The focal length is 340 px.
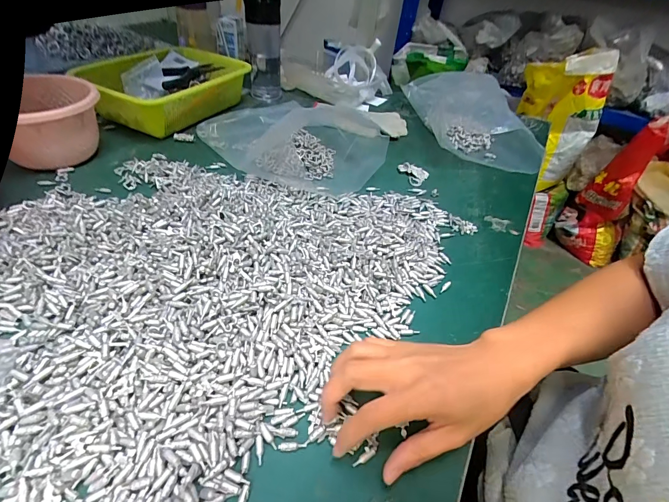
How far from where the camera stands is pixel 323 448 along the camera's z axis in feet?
0.80

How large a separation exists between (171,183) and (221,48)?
61.2 centimetres

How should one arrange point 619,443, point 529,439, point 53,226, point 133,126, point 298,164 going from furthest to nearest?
point 133,126 → point 298,164 → point 53,226 → point 529,439 → point 619,443

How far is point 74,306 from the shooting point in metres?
0.31

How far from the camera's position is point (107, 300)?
0.30 metres

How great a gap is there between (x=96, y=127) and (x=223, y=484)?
0.51 meters

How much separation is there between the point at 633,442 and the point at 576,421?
0.11 meters

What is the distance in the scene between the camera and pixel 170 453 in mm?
226

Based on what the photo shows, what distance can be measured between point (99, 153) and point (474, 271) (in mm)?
573

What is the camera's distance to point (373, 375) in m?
0.23

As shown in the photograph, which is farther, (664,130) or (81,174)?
(664,130)

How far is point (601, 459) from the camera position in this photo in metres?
0.21

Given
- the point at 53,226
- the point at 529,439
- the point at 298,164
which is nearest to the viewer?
the point at 529,439

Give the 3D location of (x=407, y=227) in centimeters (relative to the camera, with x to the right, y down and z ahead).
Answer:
(9.2, -3.0, 43.2)

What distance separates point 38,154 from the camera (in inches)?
18.09

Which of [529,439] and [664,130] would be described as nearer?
[529,439]

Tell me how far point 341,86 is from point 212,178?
0.46 m

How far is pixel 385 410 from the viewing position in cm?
21.9

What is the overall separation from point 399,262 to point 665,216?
1686mm

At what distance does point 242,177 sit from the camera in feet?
1.64

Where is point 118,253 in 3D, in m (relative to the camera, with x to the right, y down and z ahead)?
(-0.225, 0.003, 0.357)

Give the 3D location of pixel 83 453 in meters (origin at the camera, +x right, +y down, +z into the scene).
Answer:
(-0.163, 0.132, 0.222)

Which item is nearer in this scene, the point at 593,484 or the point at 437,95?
the point at 593,484
